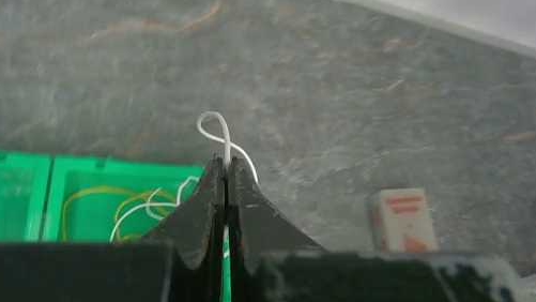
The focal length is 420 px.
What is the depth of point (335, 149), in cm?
51.7
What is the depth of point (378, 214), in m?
0.489
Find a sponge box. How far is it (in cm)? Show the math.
Pixel: (399, 211)
Edges: (371, 222), (430, 219)
Apparent size = √((430 - 371)² + (222 - 219)²) = 59 px
Real size ≈ 7.2 cm
Distance = focal length × real size / apparent size = 420 × 7.2 / 59 = 51.3 cm
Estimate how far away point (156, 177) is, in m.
0.357
